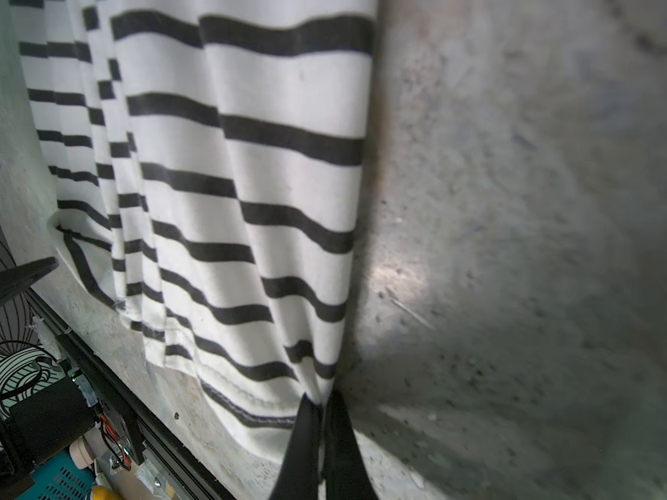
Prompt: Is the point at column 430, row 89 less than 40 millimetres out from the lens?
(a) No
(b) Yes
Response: a

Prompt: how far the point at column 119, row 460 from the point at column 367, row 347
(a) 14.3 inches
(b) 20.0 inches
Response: a

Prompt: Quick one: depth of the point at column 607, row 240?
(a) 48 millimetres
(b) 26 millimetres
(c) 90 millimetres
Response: a

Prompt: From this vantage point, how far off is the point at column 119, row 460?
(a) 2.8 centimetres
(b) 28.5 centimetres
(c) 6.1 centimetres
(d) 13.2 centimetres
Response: b

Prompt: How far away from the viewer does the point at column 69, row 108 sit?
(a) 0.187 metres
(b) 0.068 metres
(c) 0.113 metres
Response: c

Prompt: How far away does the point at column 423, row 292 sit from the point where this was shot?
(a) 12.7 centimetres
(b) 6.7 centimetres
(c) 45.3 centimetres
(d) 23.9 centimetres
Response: b

